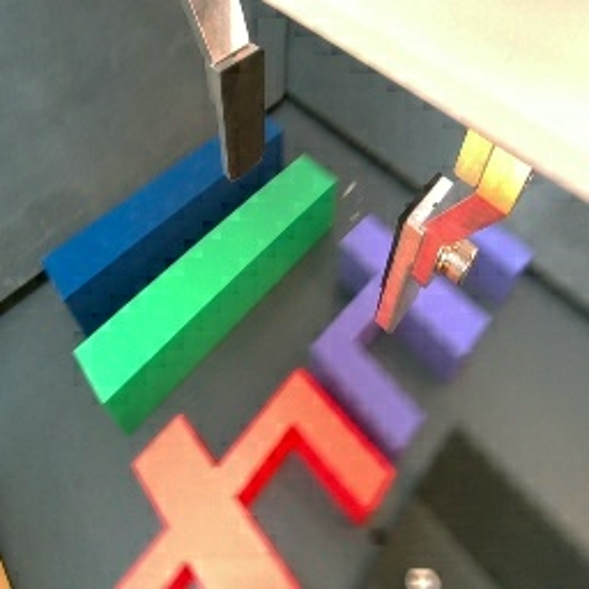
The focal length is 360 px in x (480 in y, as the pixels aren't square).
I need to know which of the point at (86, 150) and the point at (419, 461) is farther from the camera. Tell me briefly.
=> The point at (86, 150) is further.
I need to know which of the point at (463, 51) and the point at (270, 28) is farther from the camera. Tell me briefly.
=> The point at (270, 28) is further.
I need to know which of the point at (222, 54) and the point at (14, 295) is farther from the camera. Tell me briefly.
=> The point at (14, 295) is further.
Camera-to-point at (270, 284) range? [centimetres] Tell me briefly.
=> About 28 centimetres.
